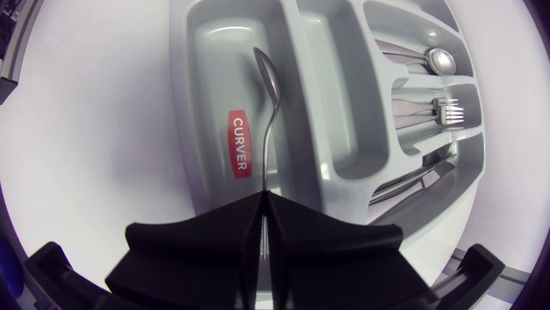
The red label is approximately 1.5 cm in width.
The Euclidean distance from the gripped spoon located at (273, 84) to the red label located at (239, 143) measures 4.3 cm.
